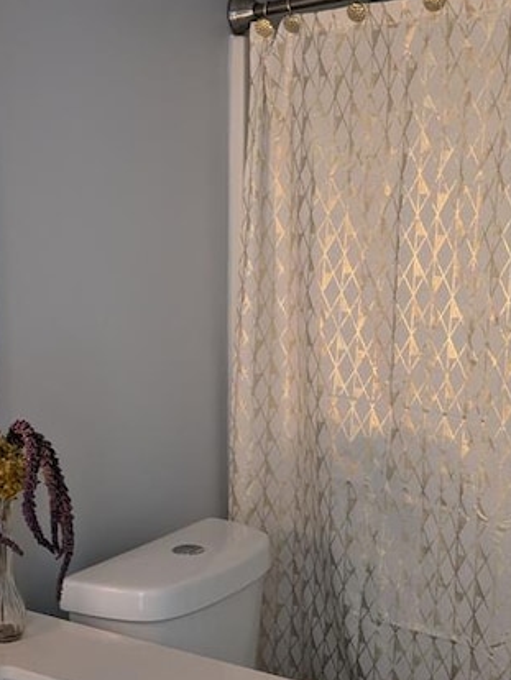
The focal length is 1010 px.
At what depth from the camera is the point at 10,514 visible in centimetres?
151

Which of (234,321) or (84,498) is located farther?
(234,321)

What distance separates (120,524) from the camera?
191 centimetres

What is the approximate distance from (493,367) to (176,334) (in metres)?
0.63

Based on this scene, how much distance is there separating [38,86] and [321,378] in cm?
83

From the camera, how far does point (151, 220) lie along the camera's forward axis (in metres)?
1.97

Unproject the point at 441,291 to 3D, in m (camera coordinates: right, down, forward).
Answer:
(0.36, -0.09, 1.99)

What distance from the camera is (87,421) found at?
182cm

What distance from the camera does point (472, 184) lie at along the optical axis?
6.39ft

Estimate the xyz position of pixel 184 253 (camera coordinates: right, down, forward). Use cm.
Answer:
(-15, -18, 209)

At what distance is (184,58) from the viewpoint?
6.72ft

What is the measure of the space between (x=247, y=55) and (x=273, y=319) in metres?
0.56

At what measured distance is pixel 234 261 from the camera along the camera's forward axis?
222cm

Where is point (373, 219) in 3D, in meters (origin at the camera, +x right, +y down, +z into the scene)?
(0.24, -0.24, 2.05)

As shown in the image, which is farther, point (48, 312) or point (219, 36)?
point (219, 36)

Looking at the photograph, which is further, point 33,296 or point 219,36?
point 219,36

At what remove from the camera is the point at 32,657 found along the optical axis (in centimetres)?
143

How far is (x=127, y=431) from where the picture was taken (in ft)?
6.30

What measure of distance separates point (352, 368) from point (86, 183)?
0.67m

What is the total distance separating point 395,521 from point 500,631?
301 mm

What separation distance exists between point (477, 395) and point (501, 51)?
2.08 ft
